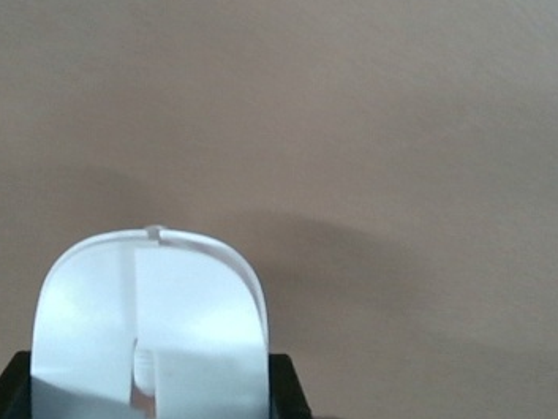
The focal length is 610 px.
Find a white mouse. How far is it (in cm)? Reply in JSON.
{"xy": [150, 332], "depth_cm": 12.9}
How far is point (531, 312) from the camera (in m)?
0.175
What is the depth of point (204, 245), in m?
0.133
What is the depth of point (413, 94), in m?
0.169
